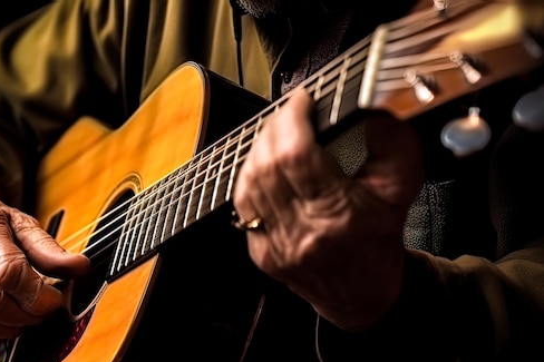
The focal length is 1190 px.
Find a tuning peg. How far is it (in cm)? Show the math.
Position in the image: (466, 134)
Endpoints: (445, 146), (487, 123)
Apparent size = √((487 − 445)² + (146 − 123)²) = 48 px
Real size ≈ 2.2 cm
Distance from the camera = focal length × real size / apparent size = 1190 × 2.2 / 48 = 54.5 cm
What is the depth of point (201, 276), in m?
0.706
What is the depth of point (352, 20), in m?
0.735
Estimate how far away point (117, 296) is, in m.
0.719
